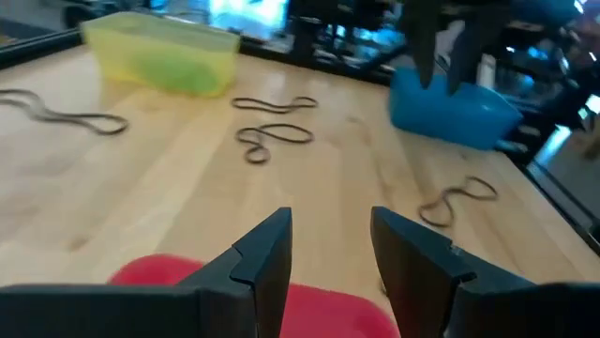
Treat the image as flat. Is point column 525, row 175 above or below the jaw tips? Above
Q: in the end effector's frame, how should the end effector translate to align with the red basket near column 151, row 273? Left: 0.078 meters, down: 0.033 meters
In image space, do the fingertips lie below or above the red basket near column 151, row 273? Above
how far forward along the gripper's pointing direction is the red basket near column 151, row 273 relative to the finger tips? Roughly 0.014 meters
